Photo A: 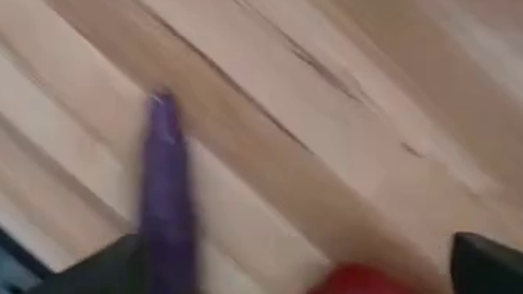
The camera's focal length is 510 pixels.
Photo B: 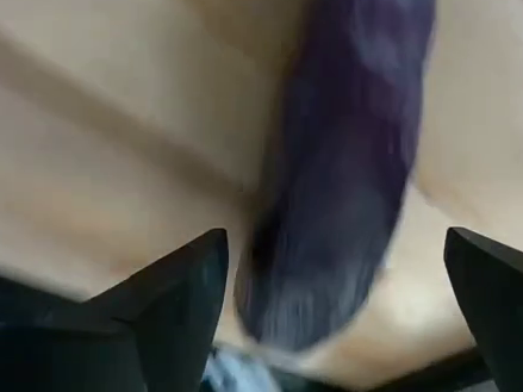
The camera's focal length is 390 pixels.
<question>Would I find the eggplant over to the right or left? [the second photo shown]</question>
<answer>right</answer>
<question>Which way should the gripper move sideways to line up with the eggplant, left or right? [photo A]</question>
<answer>left</answer>
